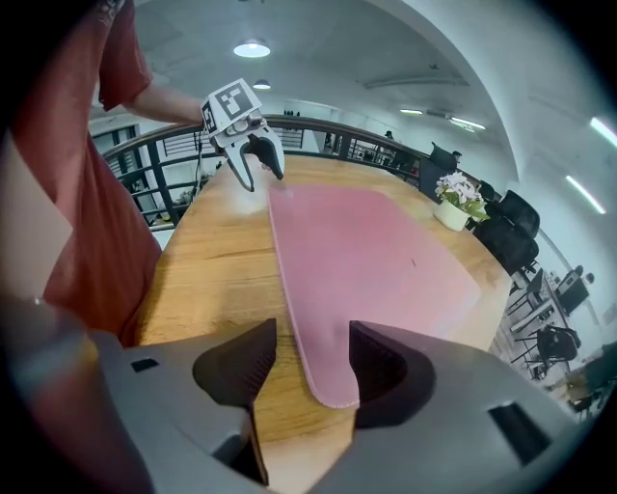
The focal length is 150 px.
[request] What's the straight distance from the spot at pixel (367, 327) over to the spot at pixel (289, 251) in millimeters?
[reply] 146 mm
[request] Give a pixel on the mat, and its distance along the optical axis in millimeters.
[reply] (366, 252), 231 mm
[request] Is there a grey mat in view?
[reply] No
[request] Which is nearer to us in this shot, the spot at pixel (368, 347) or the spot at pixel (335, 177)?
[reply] The spot at pixel (368, 347)
